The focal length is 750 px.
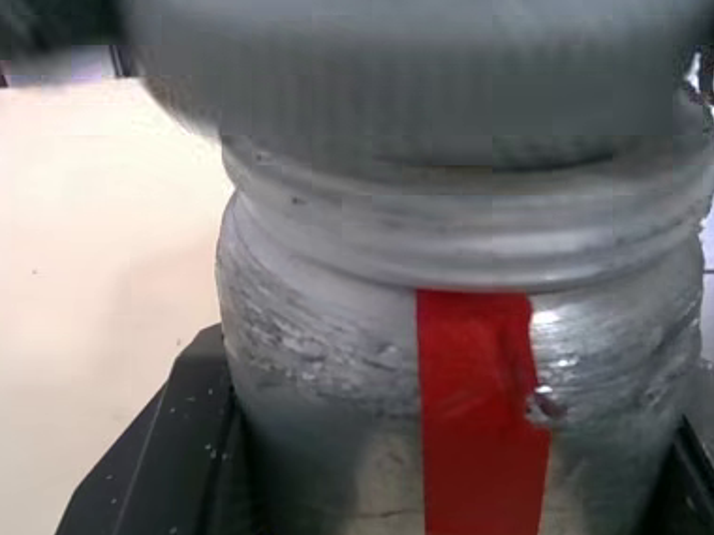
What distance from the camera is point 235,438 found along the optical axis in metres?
0.069

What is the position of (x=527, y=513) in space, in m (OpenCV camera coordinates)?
(0.014, 0.020, 0.060)

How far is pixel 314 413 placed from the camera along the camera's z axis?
6.1cm

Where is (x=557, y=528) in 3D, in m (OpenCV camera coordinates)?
(0.017, 0.022, 0.062)

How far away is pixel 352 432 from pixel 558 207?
0.024 meters

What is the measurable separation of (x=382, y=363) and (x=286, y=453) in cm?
1.5

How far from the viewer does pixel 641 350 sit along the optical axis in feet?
0.187

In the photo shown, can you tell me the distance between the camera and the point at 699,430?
0.216 ft

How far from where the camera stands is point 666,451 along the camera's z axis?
0.214 feet

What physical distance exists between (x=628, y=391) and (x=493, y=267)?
16 millimetres

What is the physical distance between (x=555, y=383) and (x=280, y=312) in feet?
0.072

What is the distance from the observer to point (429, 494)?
6.0cm

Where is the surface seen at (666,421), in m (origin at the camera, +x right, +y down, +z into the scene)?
(0.026, 0.013, 0.062)

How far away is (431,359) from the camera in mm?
55

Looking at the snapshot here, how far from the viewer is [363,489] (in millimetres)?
62

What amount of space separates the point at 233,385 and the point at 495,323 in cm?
2.9

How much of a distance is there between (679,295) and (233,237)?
37 mm

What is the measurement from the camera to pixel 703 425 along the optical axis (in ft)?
0.218
